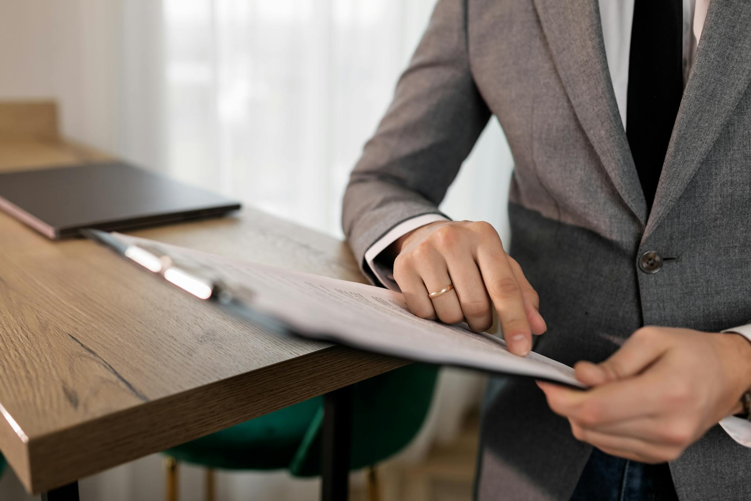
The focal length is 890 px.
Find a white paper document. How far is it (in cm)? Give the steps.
Position in the image: (364, 316)
Edges: (112, 233), (578, 384)
Apparent size = sqrt((578 - 112)**2 + (384 - 233)**2) = 490 px
True size ~ 27.0 cm
Depth = focal length * true size / apparent size = 890 * 27.0 / 490 = 49.0 cm
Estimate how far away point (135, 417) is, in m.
0.477
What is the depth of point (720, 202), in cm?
66.6
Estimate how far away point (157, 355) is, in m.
0.532
